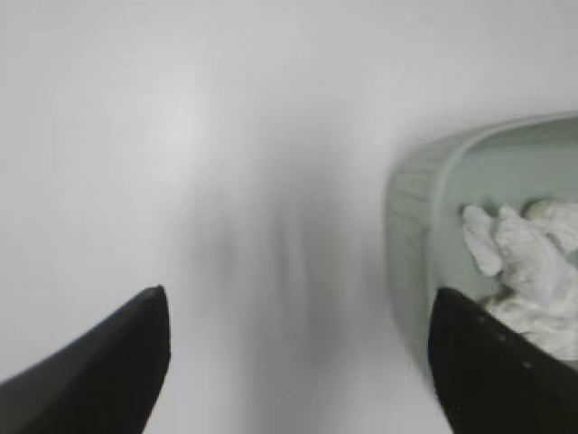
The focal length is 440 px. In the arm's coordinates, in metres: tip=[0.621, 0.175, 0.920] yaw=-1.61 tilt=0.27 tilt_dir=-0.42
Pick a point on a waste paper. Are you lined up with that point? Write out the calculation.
Waste paper: at (533, 263)
Spot straight below the gripper: (268, 225)
Error right in the picture ≈ 0.149 m
Error up in the picture ≈ -0.018 m
Picture right, in the arm's axes = (cos(yaw), sin(yaw)) = (cos(-1.61), sin(-1.61)) = (-0.039, -0.999)
Picture up, in the arm's axes = (-sin(yaw), cos(yaw)) = (0.999, -0.039)
Move = error right × picture right + error up × picture up = 0.149 × (-0.039, -0.999) + (-0.018) × (0.999, -0.039) = (-0.024, -0.148) m
Goal = tip + move = (0.621, 0.175) + (-0.024, -0.148) = (0.597, 0.027) m
Distance to move = √((-0.024)² + (-0.148)²) = 0.150 m
Lined up (within 0.02 m)? 0.150 ≥ 0.02, so no
